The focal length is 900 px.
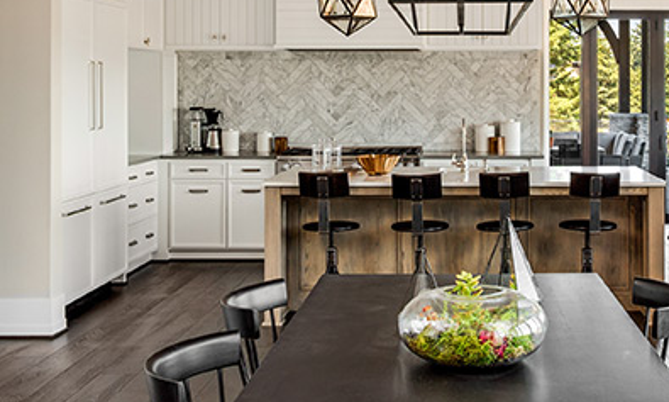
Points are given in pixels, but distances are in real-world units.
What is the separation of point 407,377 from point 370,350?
10.6 inches

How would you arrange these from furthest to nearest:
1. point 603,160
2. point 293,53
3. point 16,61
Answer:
point 603,160 > point 293,53 > point 16,61

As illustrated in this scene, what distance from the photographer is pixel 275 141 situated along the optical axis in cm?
819

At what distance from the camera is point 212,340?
2515mm

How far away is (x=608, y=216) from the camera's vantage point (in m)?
5.69

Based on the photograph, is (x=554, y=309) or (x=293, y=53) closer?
(x=554, y=309)

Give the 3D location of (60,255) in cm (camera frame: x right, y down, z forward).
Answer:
(-165, 33, 583)

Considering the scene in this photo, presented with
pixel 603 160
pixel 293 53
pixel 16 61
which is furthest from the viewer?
pixel 603 160

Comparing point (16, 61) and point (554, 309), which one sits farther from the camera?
point (16, 61)

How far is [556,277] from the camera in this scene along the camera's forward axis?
3.26 meters

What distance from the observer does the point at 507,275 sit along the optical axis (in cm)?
293

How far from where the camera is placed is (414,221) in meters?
5.44

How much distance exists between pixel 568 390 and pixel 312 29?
6.15 meters

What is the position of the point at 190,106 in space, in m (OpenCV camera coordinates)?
(-1.28, -0.87, 8.42)

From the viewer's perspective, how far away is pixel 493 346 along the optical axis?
2.06m

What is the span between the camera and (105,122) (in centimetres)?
665

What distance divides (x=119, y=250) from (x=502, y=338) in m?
5.27

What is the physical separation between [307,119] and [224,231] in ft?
4.15

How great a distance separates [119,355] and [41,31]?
1.97 meters

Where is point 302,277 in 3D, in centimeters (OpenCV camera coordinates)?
(-19, 50, 603)

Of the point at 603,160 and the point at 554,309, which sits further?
the point at 603,160

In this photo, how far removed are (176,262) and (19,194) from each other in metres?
2.44

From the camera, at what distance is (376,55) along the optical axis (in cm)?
811
